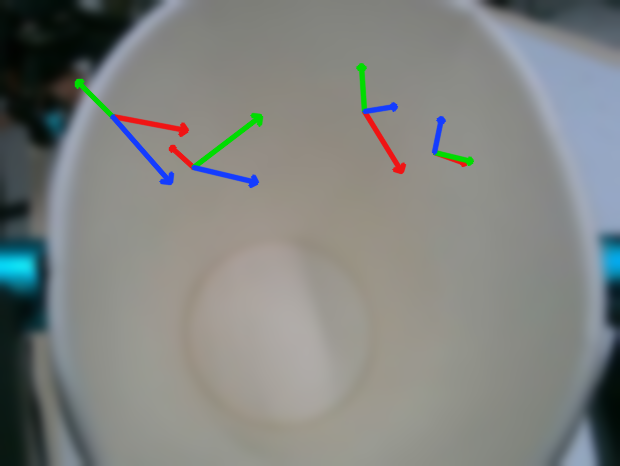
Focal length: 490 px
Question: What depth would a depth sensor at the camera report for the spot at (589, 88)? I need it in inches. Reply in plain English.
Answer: About 17.3 inches.

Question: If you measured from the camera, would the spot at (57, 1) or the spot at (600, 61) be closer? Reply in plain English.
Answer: The spot at (57, 1) is closer.

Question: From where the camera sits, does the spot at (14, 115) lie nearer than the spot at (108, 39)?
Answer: yep

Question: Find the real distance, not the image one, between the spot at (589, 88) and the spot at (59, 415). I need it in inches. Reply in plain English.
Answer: Approximately 18.4 inches.

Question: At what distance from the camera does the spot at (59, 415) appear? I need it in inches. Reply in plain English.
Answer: Roughly 9.0 inches.

